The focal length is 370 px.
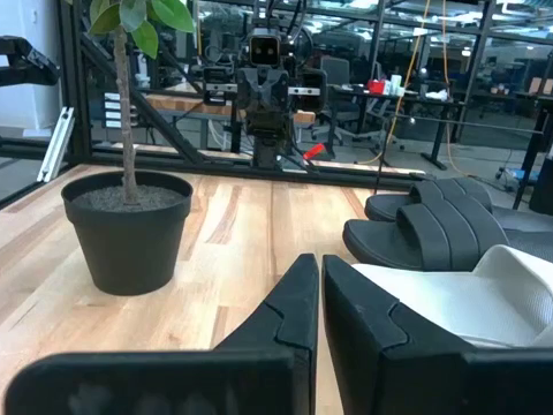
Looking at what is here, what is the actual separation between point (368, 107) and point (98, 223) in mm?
4804

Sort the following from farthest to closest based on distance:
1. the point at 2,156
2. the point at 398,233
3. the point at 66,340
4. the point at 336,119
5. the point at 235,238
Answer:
1. the point at 336,119
2. the point at 2,156
3. the point at 235,238
4. the point at 398,233
5. the point at 66,340

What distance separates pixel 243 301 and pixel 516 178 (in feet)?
14.123

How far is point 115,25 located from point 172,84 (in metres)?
1.852

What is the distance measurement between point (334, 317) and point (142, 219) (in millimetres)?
282

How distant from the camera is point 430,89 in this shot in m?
4.606

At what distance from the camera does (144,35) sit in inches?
11.42

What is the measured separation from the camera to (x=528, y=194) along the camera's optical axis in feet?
11.796

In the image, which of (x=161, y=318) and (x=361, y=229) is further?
(x=361, y=229)

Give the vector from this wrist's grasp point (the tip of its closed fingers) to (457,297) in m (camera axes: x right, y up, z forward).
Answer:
(0.129, -0.054, 0.182)

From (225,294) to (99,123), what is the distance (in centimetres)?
54.9

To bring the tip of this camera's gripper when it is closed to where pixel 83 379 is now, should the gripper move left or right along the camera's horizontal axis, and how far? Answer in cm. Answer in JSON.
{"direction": "left", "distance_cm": 3.3}

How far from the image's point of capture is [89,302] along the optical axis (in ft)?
1.192

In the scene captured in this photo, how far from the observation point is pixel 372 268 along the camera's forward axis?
34.1cm

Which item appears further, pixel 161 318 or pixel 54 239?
pixel 54 239

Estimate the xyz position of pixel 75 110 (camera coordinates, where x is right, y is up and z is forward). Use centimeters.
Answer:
(-37.1, 18.0, 70.5)

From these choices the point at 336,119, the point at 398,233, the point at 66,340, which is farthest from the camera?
the point at 336,119

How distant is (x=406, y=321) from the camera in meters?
0.068

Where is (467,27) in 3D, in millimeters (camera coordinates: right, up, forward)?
(2387, 2255, 4551)

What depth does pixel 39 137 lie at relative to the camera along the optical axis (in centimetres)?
79.2

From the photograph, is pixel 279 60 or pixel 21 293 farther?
pixel 279 60

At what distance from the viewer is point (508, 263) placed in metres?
0.291

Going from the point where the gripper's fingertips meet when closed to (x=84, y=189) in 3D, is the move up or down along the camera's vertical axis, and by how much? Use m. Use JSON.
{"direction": "up", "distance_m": 0.037}

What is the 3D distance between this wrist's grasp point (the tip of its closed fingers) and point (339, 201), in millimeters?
587

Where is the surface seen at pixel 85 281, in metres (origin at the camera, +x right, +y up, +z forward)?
(-0.196, -0.077, 0.394)

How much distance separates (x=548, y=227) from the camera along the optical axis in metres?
0.452

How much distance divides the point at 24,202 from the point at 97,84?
282 mm
